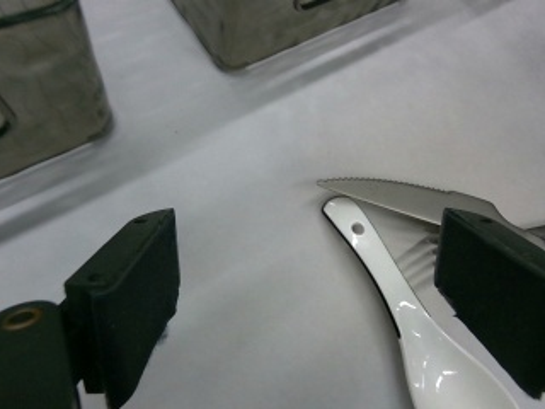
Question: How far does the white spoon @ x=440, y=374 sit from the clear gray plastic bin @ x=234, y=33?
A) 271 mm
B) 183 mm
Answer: B

